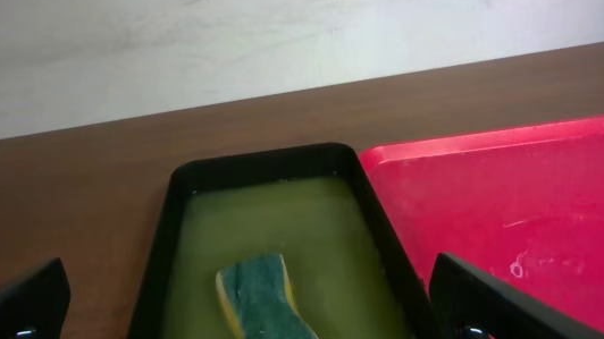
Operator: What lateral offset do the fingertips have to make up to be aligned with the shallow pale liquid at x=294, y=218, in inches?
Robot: Around 1.6 in to the right.
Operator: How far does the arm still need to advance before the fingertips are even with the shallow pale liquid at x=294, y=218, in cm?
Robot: Close to 21.6 cm.
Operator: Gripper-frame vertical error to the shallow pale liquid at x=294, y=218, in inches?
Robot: It's 5.8 in down.
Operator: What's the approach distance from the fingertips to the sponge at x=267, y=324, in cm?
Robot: The sponge at x=267, y=324: 8.8 cm.
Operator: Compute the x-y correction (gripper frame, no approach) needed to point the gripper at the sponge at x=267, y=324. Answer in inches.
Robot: Shift 0.4 in to the right and 5.2 in down.
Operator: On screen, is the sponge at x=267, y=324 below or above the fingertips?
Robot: In the shot, the sponge at x=267, y=324 is below the fingertips.
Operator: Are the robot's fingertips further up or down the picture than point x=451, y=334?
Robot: The robot's fingertips are further up in the picture.
